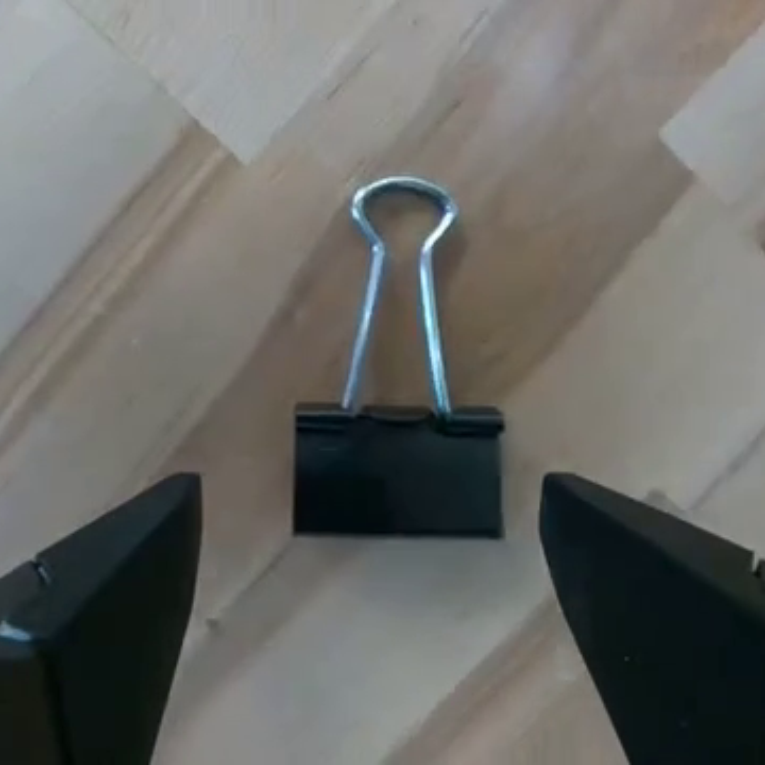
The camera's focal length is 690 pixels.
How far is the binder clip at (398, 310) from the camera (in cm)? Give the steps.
True size ~ 5.9 cm
Endpoints: (398, 177), (398, 534)
Size in pixels = 534 - 177 = 357 px
Depth = focal length * true size / size in pixels = 690 * 5.9 / 357 = 11.4 cm
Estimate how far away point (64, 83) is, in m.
0.107
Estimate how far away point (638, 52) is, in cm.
11.1
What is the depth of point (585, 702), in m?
0.133
